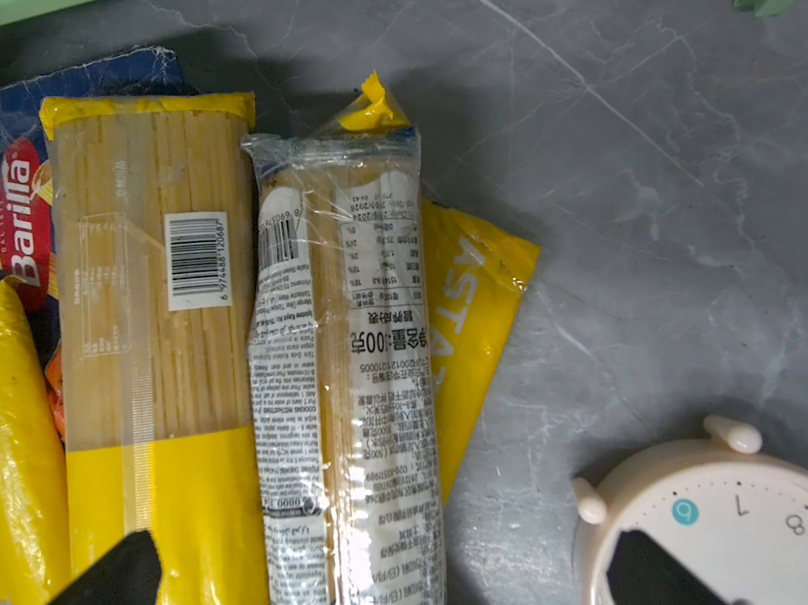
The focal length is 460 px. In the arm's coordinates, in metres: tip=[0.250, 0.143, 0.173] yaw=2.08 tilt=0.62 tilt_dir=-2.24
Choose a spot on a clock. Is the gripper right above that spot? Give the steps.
Clock: at (762, 529)
Spot straight below the gripper: (437, 444)
Offset right in the picture ≈ 0.130 m
Offset up in the picture ≈ -0.035 m
Picture right, in the arm's axes = (cos(yaw), sin(yaw)) = (cos(2.08), sin(2.08)) = (-0.487, 0.873)
Picture up, in the arm's axes = (-sin(yaw), cos(yaw)) = (-0.873, -0.487)
Move = offset right · picture right + offset up · picture up = 0.130 · (-0.487, 0.873) + (-0.035) · (-0.873, -0.487) = (-0.033, 0.131) m
Goal = tip + move = (0.250, 0.143) + (-0.033, 0.131) = (0.217, 0.274) m
Length of the move = √((-0.033)² + 0.131²) = 0.135 m
Lined up (within 0.02 m)? 0.135 ≥ 0.02, so no
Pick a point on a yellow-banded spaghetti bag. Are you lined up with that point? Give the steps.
Yellow-banded spaghetti bag: at (152, 171)
Spot straight below the gripper: (437, 444)
Offset right in the picture ≈ -0.113 m
Offset up in the picture ≈ 0.107 m
Picture right, in the arm's axes = (cos(yaw), sin(yaw)) = (cos(2.08), sin(2.08)) = (-0.487, 0.873)
Picture up, in the arm's axes = (-sin(yaw), cos(yaw)) = (-0.873, -0.487)
Move = offset right · picture right + offset up · picture up = -0.113 · (-0.487, 0.873) + 0.107 · (-0.873, -0.487) = (-0.038, -0.151) m
Goal = tip + move = (0.250, 0.143) + (-0.038, -0.151) = (0.212, -0.008) m
Length of the move = √((-0.038)² + (-0.151)²) = 0.156 m
Lined up (within 0.02 m)? 0.156 ≥ 0.02, so no
